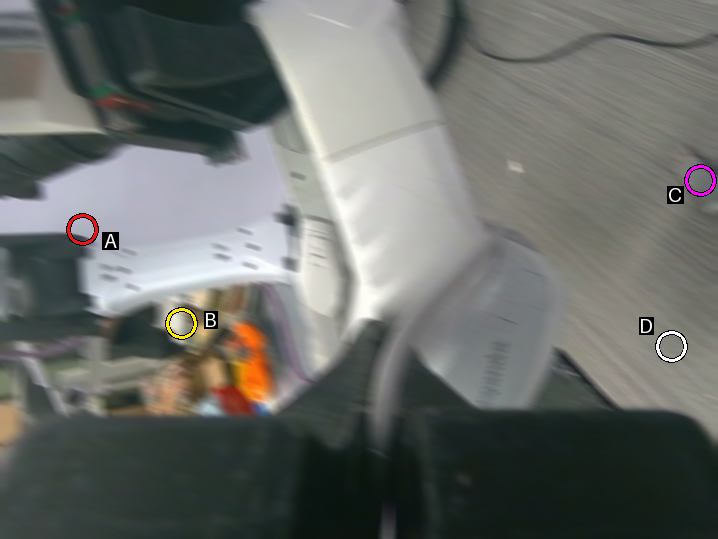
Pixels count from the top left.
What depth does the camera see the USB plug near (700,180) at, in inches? 11.8 inches
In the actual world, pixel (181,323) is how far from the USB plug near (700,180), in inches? 51.5 inches
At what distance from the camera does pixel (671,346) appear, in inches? 12.8 inches
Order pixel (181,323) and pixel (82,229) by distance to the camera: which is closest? Pixel (82,229)
